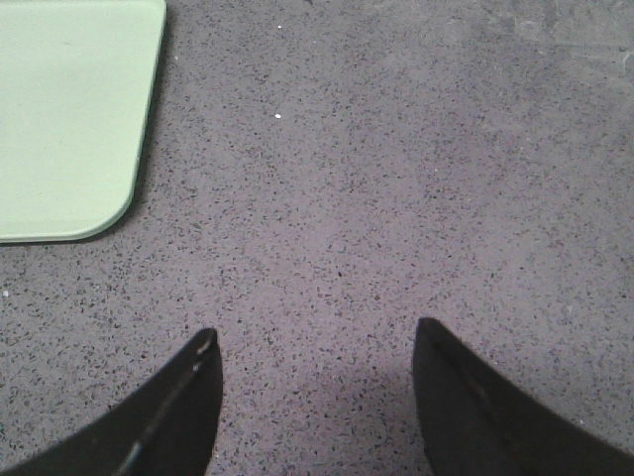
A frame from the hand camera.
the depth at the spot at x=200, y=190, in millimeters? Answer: Estimated at 336 mm.
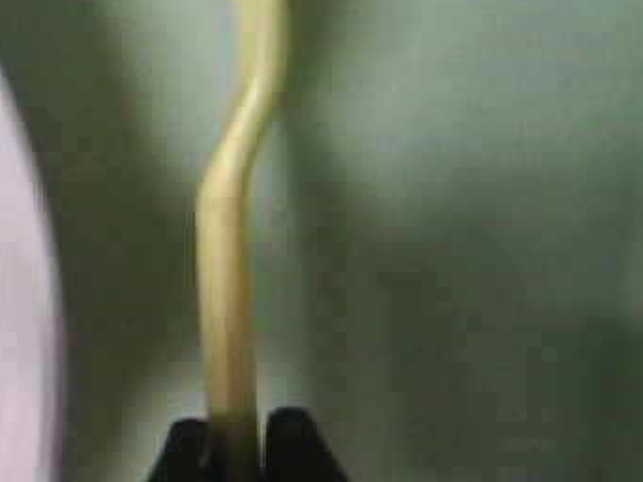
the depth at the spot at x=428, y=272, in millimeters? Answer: Estimated at 142 mm.
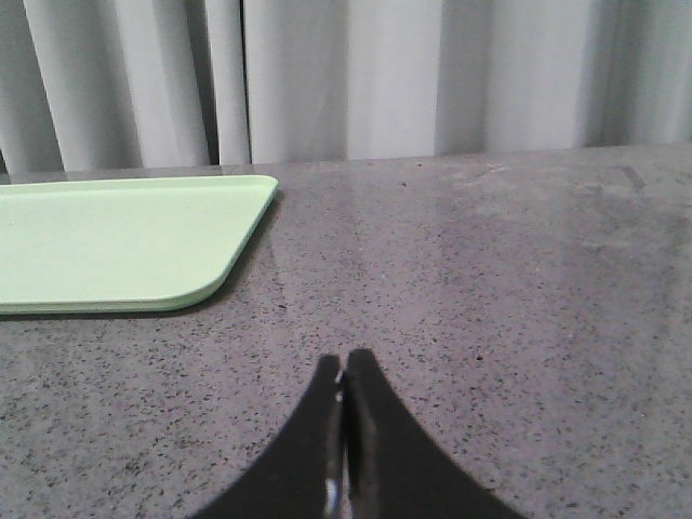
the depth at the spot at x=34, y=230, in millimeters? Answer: Estimated at 470 mm.
